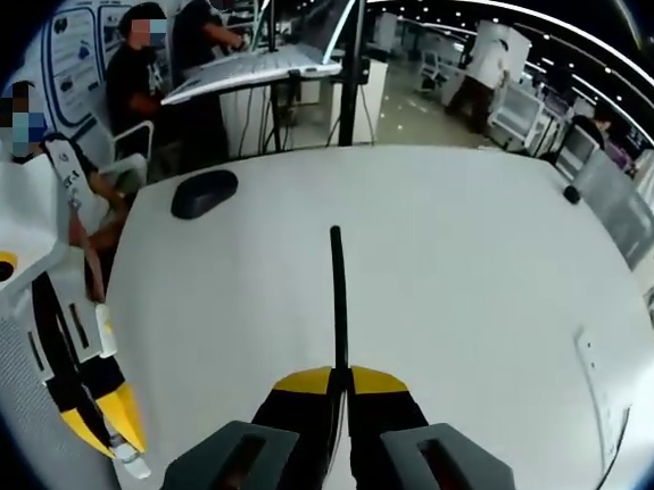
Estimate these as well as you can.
Input: how about pixel (245, 231), is it farther than 700 millimetres from the camera
Output: No
Input: Okay, pixel (472, 207) versus pixel (491, 252): which one's closer to the camera? Tell me briefly.
Output: Looks like pixel (491, 252).
Input: Say the depth of pixel (234, 383). Give it in mm. Tell me briefly.
Output: I'd estimate 162 millimetres.
